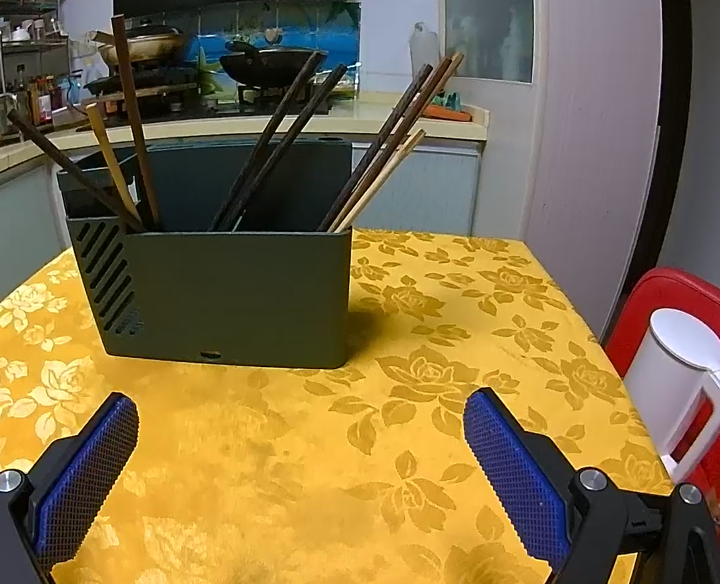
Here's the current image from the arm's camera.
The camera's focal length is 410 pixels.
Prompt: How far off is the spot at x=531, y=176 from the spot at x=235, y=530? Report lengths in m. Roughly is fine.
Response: 0.73 metres

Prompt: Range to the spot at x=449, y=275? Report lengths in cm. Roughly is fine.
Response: 45 centimetres.

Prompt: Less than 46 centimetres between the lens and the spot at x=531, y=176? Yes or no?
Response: No

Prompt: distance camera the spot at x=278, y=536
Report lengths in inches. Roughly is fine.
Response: It's roughly 7 inches from the lens.

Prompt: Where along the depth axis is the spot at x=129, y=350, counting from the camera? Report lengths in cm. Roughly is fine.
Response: Maybe 29 centimetres.

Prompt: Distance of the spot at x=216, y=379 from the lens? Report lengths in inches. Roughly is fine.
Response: Approximately 11 inches.

